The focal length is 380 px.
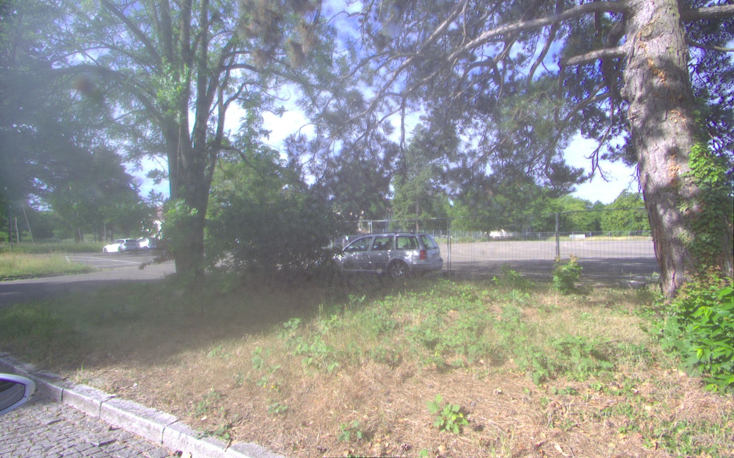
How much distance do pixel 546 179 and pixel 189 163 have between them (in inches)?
399

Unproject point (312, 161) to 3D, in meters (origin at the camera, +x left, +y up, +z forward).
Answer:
(1.18, 1.56, 8.11)

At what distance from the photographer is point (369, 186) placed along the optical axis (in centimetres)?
1004

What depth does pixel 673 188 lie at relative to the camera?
182 inches

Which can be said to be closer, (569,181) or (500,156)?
(569,181)

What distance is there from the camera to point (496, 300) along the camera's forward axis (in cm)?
654

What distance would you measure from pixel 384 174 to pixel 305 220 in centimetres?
223

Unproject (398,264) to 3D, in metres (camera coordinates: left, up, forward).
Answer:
(-0.94, -0.84, 11.31)

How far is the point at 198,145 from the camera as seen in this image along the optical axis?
7.52 m

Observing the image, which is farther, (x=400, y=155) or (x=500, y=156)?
(x=500, y=156)

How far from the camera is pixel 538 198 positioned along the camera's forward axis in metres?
12.4

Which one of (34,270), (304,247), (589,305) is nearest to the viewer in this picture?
(589,305)

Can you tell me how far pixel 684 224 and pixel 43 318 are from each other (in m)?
8.99

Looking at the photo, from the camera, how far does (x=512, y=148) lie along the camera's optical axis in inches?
451

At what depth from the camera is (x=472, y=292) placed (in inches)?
248

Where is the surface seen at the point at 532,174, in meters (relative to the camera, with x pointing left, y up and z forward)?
(-5.19, 1.87, 11.80)

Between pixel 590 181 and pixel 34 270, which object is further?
pixel 34 270

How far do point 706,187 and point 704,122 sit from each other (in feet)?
3.62

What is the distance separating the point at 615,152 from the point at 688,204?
25.7 ft

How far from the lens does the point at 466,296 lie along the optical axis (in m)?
6.20

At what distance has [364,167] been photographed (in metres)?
8.51

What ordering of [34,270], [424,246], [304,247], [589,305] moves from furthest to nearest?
[34,270] > [424,246] > [304,247] > [589,305]

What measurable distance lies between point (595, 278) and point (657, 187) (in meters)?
8.05
